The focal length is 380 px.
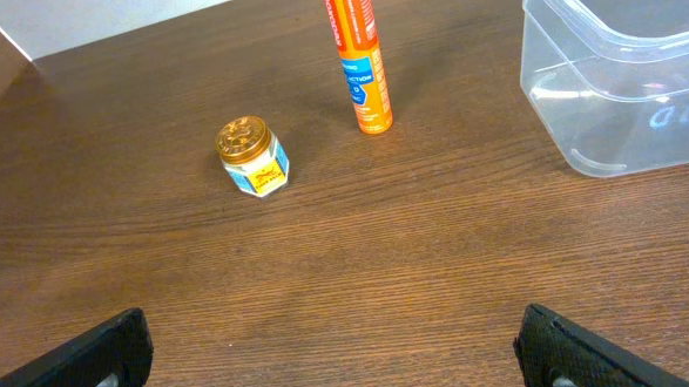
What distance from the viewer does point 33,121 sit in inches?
18.76

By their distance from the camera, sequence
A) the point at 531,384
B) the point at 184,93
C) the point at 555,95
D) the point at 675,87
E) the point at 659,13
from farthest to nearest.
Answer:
the point at 184,93 → the point at 659,13 → the point at 555,95 → the point at 675,87 → the point at 531,384

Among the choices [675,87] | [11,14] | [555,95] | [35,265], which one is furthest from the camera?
[11,14]

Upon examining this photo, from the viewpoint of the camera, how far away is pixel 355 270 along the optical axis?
237mm

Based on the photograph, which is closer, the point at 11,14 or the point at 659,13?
the point at 659,13

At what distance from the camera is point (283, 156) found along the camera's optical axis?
286 mm

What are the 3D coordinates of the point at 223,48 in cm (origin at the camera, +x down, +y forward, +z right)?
(-17.9, 46.6, -14.9)

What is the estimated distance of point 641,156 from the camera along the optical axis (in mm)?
216

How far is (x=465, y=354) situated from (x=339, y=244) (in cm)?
9.9

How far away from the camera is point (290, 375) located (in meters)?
0.207

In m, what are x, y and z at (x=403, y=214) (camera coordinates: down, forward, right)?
(0.014, 0.253, 0.039)

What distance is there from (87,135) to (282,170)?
11.16 inches

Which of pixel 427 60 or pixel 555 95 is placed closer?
pixel 555 95

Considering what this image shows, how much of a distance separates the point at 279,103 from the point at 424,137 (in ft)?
0.490

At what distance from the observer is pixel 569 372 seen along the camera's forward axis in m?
0.076

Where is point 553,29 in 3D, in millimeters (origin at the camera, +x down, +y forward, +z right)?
(-92, 214, 117)

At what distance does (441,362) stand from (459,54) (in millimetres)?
265

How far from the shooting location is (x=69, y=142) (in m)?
0.420

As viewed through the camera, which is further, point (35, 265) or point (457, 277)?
point (35, 265)

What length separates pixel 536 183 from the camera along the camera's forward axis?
0.243 meters

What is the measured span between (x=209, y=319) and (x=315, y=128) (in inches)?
6.85

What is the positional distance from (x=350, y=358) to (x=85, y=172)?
0.333m

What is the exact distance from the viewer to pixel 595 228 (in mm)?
217
